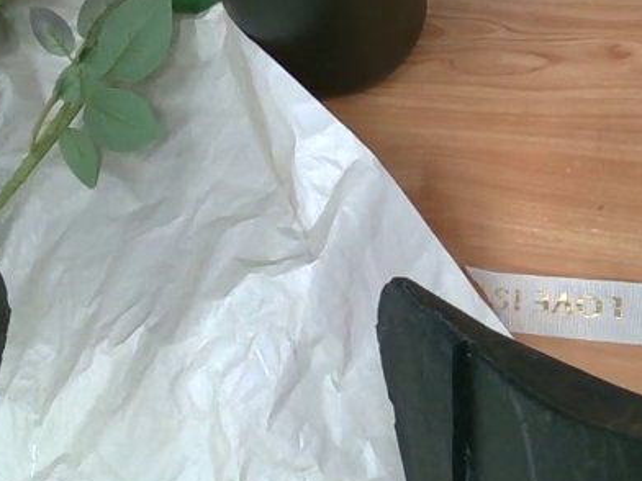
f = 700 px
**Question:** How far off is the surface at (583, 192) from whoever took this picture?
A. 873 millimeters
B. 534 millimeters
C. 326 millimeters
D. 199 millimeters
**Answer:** C

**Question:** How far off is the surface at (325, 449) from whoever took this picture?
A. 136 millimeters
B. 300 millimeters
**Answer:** B

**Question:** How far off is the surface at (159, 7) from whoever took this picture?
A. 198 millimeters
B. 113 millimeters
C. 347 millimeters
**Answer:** C

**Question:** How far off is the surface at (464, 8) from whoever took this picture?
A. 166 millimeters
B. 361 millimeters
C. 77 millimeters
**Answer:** B

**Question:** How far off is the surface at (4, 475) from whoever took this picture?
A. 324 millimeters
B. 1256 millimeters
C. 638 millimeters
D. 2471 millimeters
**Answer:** A

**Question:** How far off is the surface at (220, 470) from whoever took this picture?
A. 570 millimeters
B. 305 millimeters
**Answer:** B

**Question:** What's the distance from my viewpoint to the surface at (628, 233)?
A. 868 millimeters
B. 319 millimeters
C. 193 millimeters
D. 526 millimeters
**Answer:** B

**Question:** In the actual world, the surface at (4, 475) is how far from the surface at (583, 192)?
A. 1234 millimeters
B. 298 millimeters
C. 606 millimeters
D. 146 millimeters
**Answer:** B

